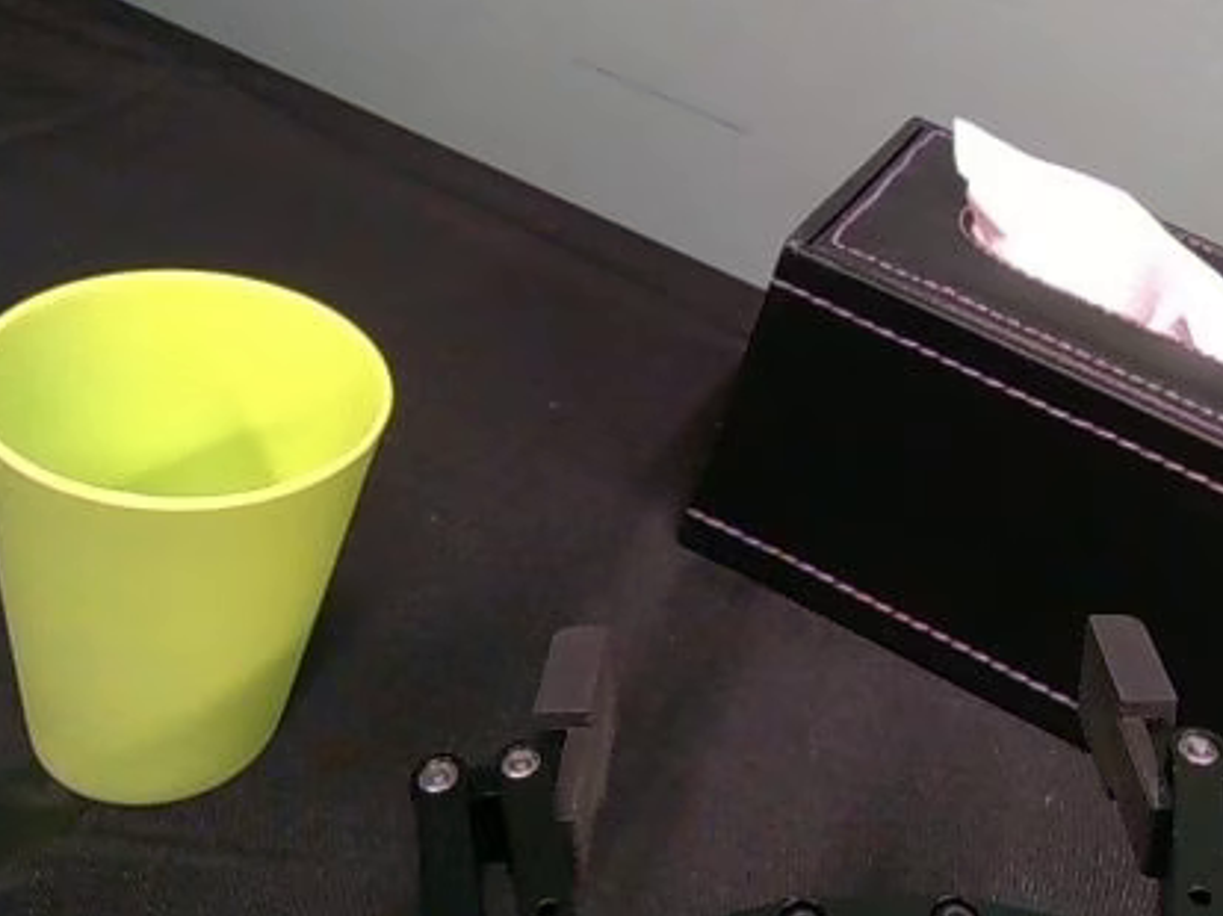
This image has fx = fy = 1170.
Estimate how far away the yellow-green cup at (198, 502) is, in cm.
21.8
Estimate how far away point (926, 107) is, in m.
0.66
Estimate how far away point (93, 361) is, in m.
0.20
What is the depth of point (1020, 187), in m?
0.31
